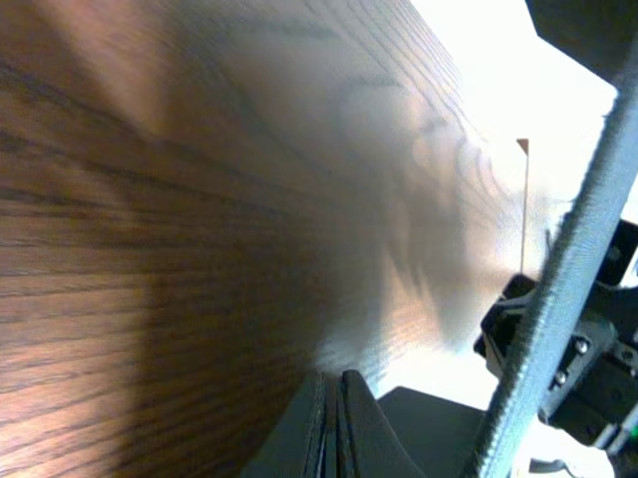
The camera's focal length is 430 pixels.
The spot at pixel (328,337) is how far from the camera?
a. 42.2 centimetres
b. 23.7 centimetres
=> b
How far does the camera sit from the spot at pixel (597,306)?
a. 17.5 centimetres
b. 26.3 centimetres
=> b
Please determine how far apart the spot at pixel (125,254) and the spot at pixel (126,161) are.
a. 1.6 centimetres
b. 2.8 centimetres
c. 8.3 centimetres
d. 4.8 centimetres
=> b
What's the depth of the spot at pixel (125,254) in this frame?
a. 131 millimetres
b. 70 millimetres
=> a
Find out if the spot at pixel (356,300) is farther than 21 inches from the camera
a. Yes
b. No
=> b
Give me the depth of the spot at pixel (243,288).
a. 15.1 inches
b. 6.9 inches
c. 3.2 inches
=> b
